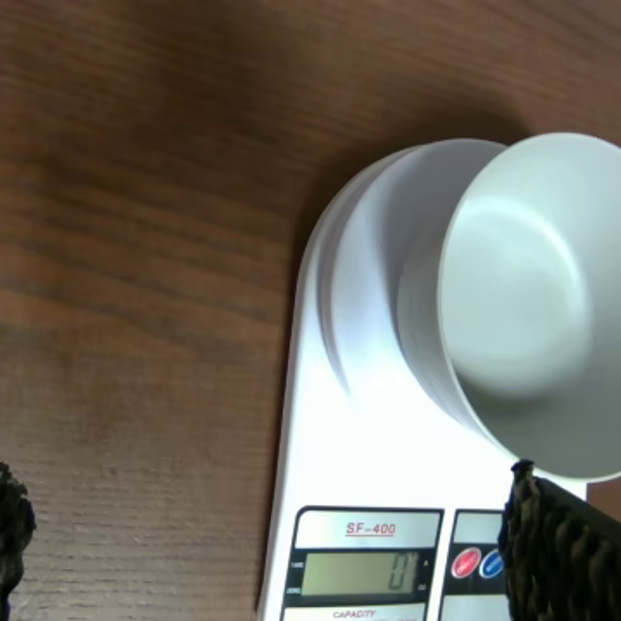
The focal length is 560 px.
the scale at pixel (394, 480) offset from gripper (L/R):
0.05 meters right.
viewer distance to the scale:
0.23 meters.
